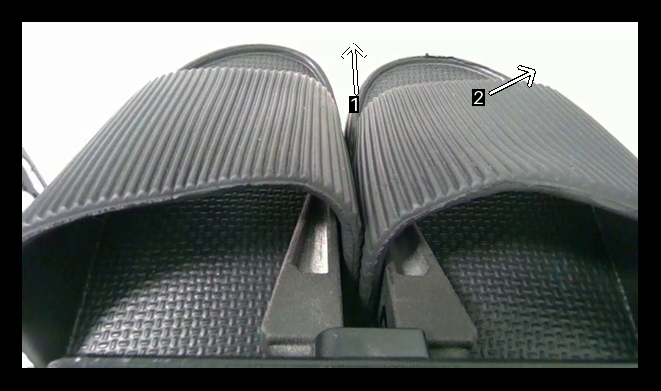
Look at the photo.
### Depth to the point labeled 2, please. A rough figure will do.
34 cm

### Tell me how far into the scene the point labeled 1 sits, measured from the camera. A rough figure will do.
36 cm

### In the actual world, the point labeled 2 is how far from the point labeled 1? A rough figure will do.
20 cm

